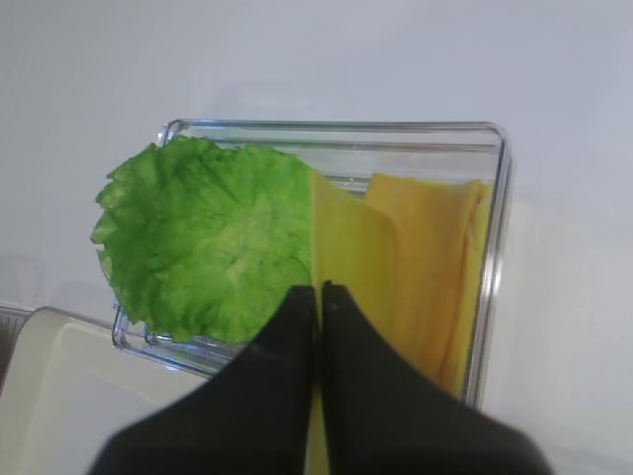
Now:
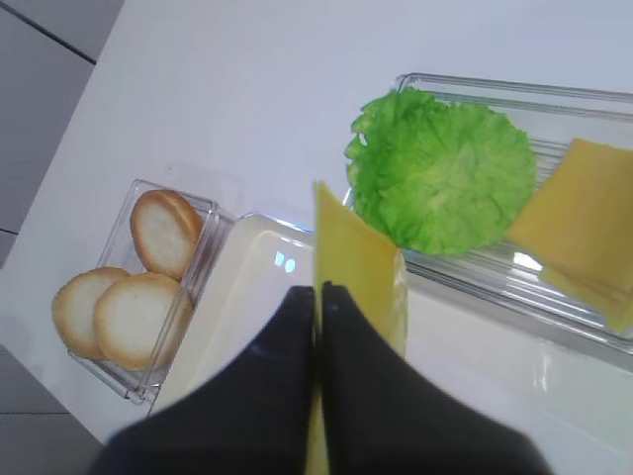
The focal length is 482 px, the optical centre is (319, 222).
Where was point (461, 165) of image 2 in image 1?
[258, 222]
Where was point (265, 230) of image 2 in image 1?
[65, 324]
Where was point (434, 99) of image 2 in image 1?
[214, 146]
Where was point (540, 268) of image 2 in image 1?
hidden
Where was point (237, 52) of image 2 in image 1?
[25, 104]
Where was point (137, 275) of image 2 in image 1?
out of view
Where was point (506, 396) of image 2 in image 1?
out of view
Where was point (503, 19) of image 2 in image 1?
[297, 37]
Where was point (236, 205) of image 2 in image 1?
[36, 293]
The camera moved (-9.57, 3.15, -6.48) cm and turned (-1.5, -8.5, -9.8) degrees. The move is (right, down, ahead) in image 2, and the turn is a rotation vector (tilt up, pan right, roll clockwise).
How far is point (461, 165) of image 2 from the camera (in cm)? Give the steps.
Match in image 1: (258, 222)
Lens distortion: small
With the camera's turn undone = (258, 222) rotated by (1.5, 8.5, 9.8) degrees = (331, 205)
Parallax in x = 331 − 461 = -130 px
Pixels from centre = 331 − 319 = 12 px
Depth = (focal length × move right − pixels from centre × move ahead) / parallax = (482 × (-9.57) − 12 × (-6.48)) / (-130) = (-4612.74 − (-77.76)) / (-130) = -4534.98 / (-130) = 34.9 cm
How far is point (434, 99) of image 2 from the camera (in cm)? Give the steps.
Match in image 1: (214, 146)
Lens distortion: small
With the camera's turn undone = (214, 146) rotated by (1.5, 8.5, 9.8) degrees = (302, 124)
Parallax in x = 302 − 434 = -132 px
Pixels from centre = 302 − 319 = -17 px
Depth = (focal length × move right − pixels from centre × move ahead) / parallax = (482 × (-9.57) − (-17) × (-6.48)) / (-132) = (-4612.74 − 110.16) / (-132) = -4722.9 / (-132) = 35.8 cm
